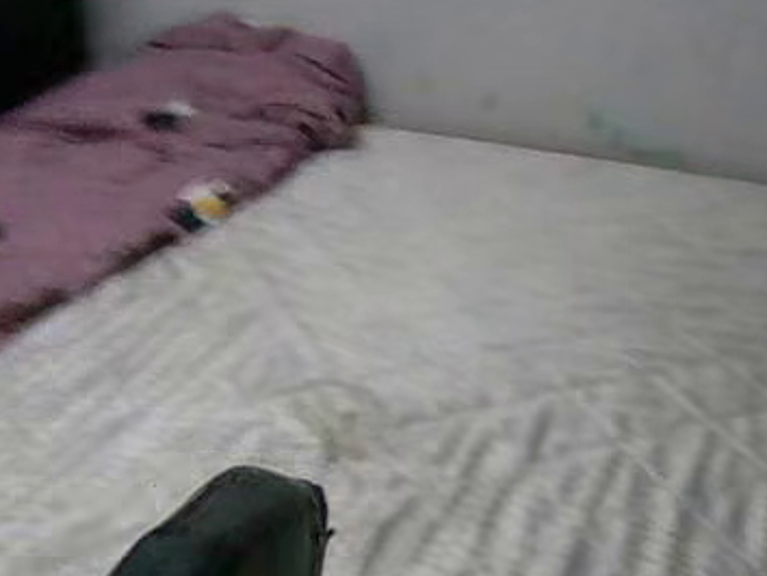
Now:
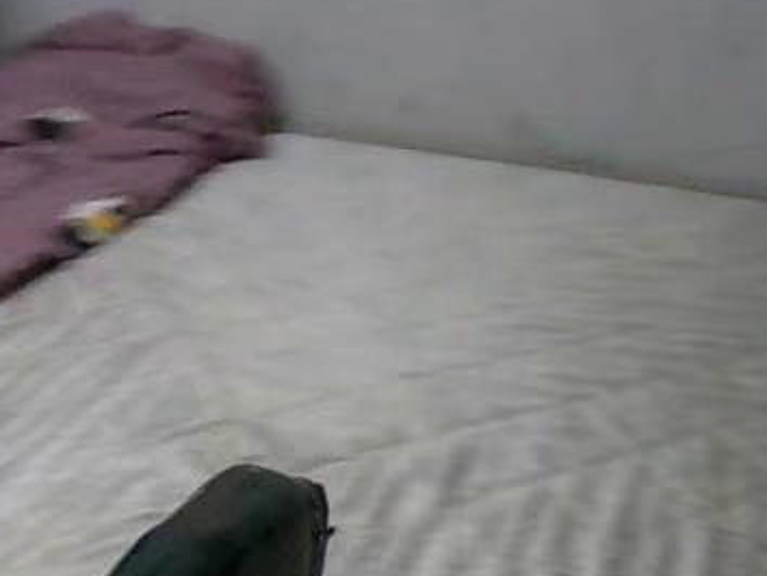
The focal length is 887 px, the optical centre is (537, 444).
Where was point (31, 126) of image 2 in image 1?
[145, 118]
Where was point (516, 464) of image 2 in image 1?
[595, 428]
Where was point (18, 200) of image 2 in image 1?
[135, 183]
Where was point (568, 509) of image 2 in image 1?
[643, 469]
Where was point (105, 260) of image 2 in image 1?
[212, 239]
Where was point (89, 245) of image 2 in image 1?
[199, 225]
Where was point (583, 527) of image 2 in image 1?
[657, 485]
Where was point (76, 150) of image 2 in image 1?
[186, 139]
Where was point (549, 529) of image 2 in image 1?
[625, 485]
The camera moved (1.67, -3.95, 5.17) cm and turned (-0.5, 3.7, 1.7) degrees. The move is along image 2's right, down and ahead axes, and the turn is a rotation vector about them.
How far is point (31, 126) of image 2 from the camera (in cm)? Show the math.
Match in image 1: (145, 118)
Lens distortion: small
Without the rotation = (145, 118) rotated by (0.5, -3.7, -1.7) degrees = (63, 112)
Parallax in x = 63 - 31 = 32 px
Pixels from centre = 63 - 537 = -474 px
Depth = (focal length * move right - pixels from centre * move ahead) / parallax = (887 * 1.67 - (-474) * 5.17) / 32 = (1481.29 - (-2450.58)) / 32 = 3931.87 / 32 = 122.9 cm
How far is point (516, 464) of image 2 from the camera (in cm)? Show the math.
Match in image 1: (595, 428)
Lens distortion: small
Without the rotation = (595, 428) rotated by (0.5, -3.7, -1.7) degrees = (537, 419)
Parallax in y = 419 - 464 = -45 px
Pixels from centre = 419 - 444 = -25 px
Depth = (focal length * move down - pixels from centre * move ahead) / parallax = (887 * (-3.95) - (-25) * 5.17) / (-45) = (-3503.65 - (-129.25)) / (-45) = -3374.4 / (-45) = 75.0 cm
